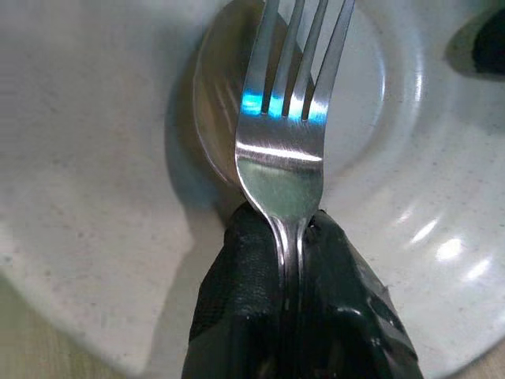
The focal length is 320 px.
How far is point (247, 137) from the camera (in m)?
0.09
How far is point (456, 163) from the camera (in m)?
0.13
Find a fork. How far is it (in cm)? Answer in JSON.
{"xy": [279, 137], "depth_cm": 9.3}
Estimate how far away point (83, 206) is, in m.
0.09
